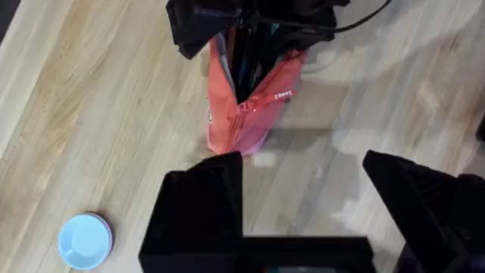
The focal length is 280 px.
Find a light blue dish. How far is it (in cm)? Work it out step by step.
Position in the image: (85, 239)
Edges: (62, 257), (108, 226)
Span in the image = √((108 − 62)² + (257 − 226)²) = 55 px
Real span ≈ 8.4 cm
Depth = focal length × real span ÷ span in the image = 280 × 8.4 ÷ 55 = 42.8 cm
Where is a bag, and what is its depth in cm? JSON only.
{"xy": [241, 121], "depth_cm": 32.8}
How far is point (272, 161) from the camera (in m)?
0.403
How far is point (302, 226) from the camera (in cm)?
39.4
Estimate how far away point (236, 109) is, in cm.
32.4
